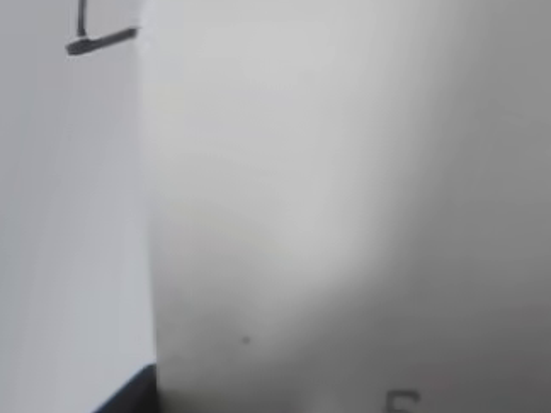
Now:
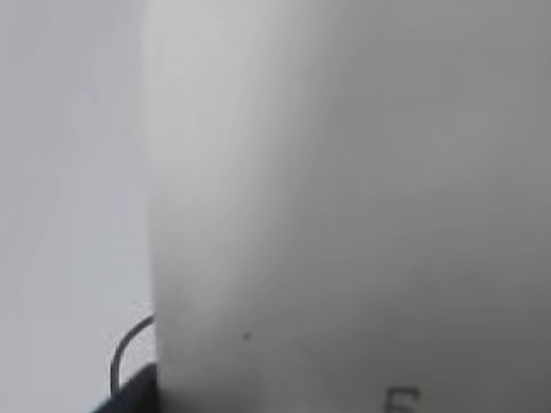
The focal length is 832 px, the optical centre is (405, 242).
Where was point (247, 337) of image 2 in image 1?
moved
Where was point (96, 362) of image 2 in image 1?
hidden
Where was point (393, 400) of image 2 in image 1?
moved
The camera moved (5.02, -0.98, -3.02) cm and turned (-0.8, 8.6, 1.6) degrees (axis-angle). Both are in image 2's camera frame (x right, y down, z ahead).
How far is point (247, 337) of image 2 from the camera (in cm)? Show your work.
In image 1: it moved, so can't triangulate
Depth by eye: about 9.9 cm
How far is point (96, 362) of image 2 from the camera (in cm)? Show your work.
In image 1: hidden, so can't triangulate
Depth by eye: about 30.7 cm
